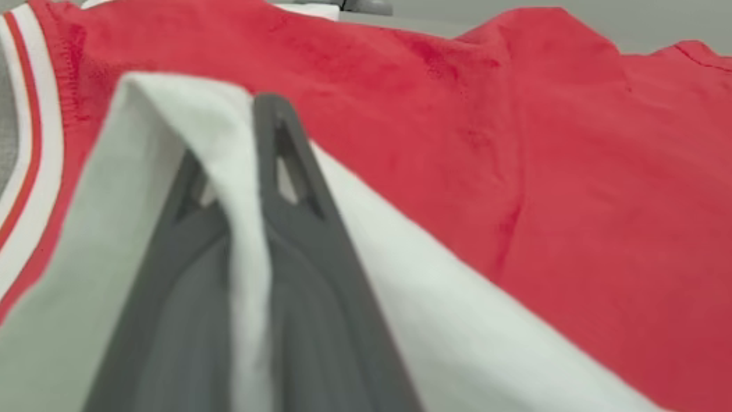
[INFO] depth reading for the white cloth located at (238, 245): 3.0 inches
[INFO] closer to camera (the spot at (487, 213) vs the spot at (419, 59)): The spot at (487, 213)
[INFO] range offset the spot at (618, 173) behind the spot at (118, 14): 2.3 inches
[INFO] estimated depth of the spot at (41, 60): 9.0 inches
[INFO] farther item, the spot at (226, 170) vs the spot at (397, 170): The spot at (397, 170)
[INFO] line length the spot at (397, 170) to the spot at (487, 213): 1.4 inches
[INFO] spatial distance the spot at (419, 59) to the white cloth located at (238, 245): 9.5 inches
